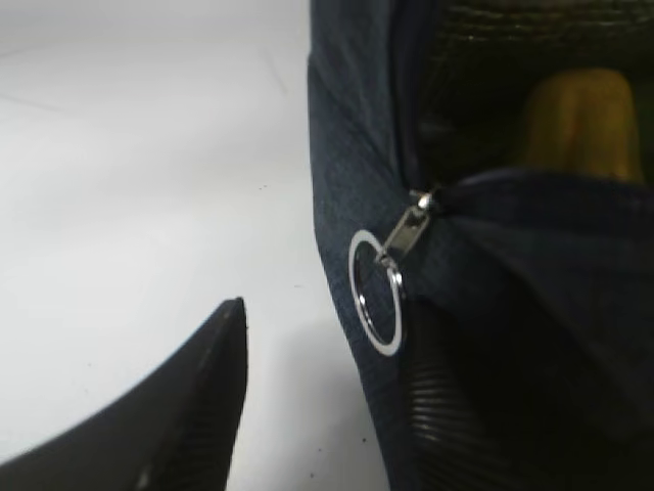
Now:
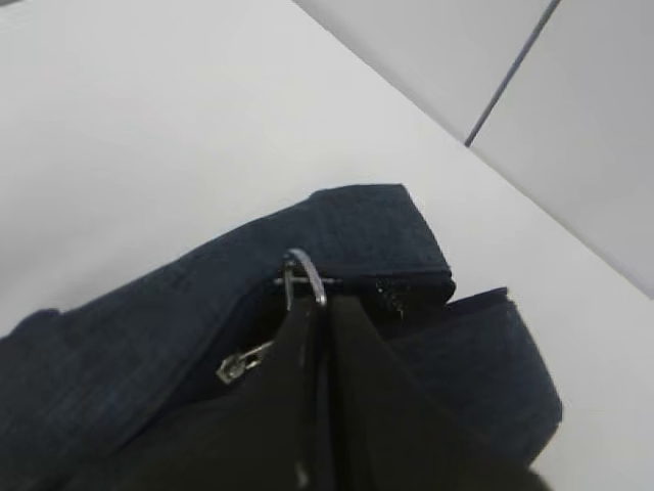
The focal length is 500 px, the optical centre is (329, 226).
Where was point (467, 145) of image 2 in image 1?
out of view
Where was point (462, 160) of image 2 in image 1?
out of view
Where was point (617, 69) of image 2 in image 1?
out of view
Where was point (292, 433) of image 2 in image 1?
on the gripper
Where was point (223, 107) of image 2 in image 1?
out of view
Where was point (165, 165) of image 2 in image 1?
out of view
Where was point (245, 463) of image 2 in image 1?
on the gripper
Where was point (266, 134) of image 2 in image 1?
out of view
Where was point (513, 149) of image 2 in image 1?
out of view
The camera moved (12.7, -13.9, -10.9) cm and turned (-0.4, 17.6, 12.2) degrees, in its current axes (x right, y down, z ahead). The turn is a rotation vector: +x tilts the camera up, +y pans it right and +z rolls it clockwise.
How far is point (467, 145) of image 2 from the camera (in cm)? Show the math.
Same point in image 1: out of view, so can't triangulate
Depth ≈ 53.4 cm
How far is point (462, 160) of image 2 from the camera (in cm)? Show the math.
Same point in image 1: out of view, so can't triangulate
Depth ≈ 52.2 cm
